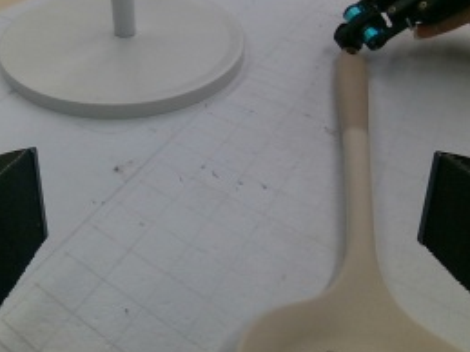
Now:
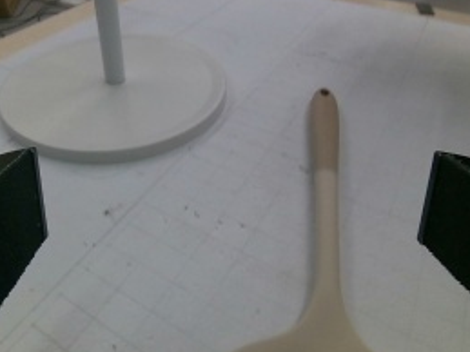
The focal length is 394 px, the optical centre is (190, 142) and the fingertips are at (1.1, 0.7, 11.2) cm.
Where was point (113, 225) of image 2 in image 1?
[123, 183]
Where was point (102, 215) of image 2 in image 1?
[111, 171]
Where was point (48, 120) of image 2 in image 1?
[52, 73]
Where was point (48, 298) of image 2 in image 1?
[53, 256]
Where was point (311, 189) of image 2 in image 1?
[339, 152]
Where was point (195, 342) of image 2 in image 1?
[215, 307]
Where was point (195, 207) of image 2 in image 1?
[212, 167]
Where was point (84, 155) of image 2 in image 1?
[91, 108]
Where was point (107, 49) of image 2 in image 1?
[118, 1]
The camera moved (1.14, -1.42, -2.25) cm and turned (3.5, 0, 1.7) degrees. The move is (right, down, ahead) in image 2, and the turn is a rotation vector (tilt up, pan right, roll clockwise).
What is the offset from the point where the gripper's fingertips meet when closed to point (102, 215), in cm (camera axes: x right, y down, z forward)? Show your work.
Same point in image 1: (111, 171)
Lens distortion: small
With the camera's turn undone = (111, 171) rotated by (-3.5, 0, -1.7) degrees = (112, 198)
Disparity in y = 198 - 215 = -17 px
Pixels from centre = 198 - 142 = 56 px
Depth = (focal length × move down - pixels from centre × move ahead) / disparity = (394 × (-1.42) - 56 × (-2.25)) / (-17) = (-559.48 - (-126)) / (-17) = -433.48 / (-17) = 25.5 cm
Right of the camera = (x - centre x) × depth / focal length = (102 - 190) × 25.5 / 394 = -5.7 cm
Down from the camera = (y - centre y) × depth / focal length = (215 - 142) × 25.5 / 394 = 4.7 cm
From the fingertips = (right, down, depth) - fingertips = (-5.7, 4.7, 25.5) - (1.1, 0.7, 11.2) = (-6.8, 4.0, 14.3) cm
Between the fingers? no
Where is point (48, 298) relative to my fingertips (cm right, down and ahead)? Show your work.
Same point in image 1: (53, 256)
Lens distortion: small, but the shift is too small to rely on once the turn is undone
Depth ≈ 20.8 cm
Right of the camera = (x - centre x) × depth / focal length = (48 - 190) × 20.8 / 394 = -7.5 cm
Down from the camera = (y - centre y) × depth / focal length = (298 - 142) × 20.8 / 394 = 8.2 cm
From the fingertips = (right, down, depth) - fingertips = (-7.5, 8.2, 20.8) - (1.1, 0.7, 11.2) = (-8.6, 7.5, 9.6) cm
Between the fingers? no
